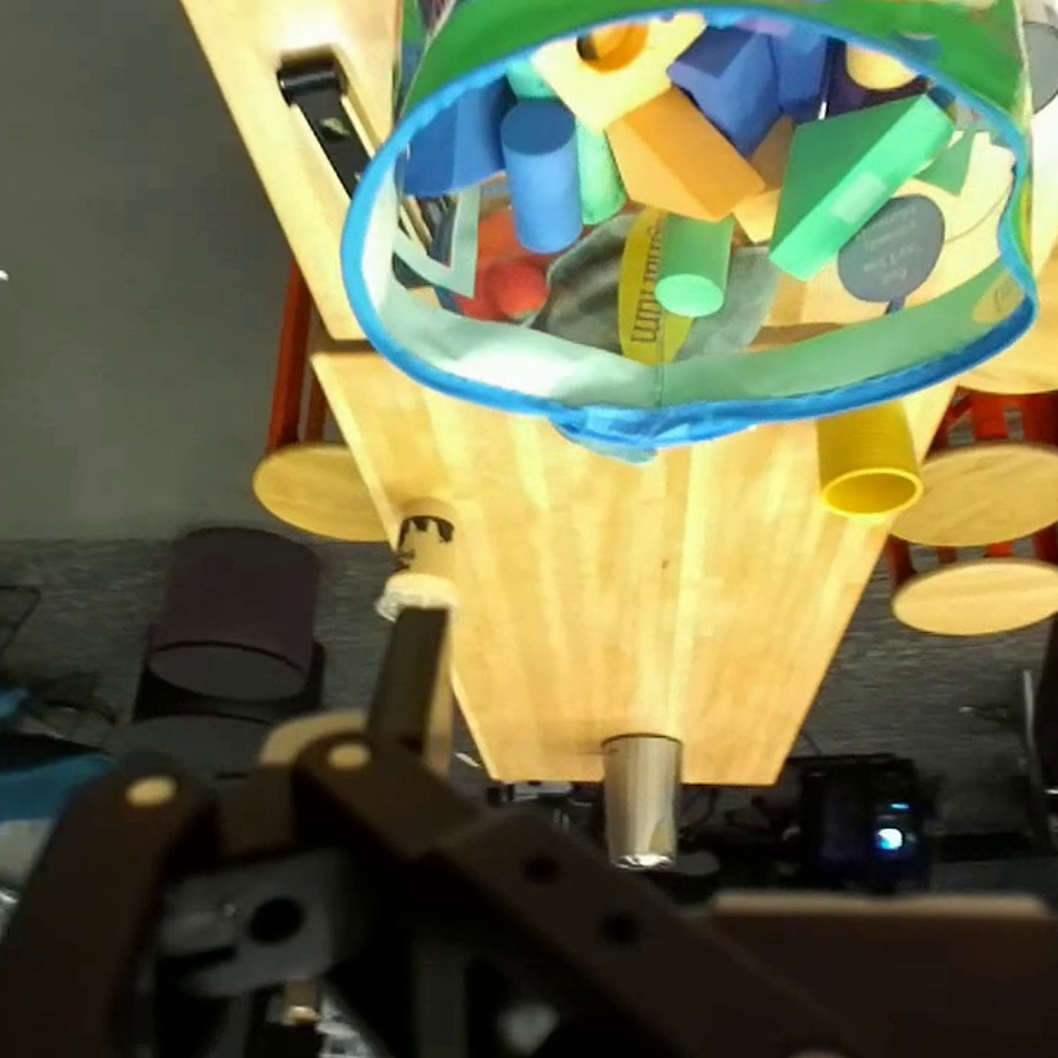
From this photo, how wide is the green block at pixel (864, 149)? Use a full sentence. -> To fit around the green block at pixel (864, 149), the fingers should spread 6.0 cm.
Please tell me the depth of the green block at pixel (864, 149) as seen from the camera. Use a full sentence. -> The green block at pixel (864, 149) is at a depth of 54.2 cm.
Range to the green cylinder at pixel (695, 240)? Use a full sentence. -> The range from the camera to the green cylinder at pixel (695, 240) is 59.9 cm.
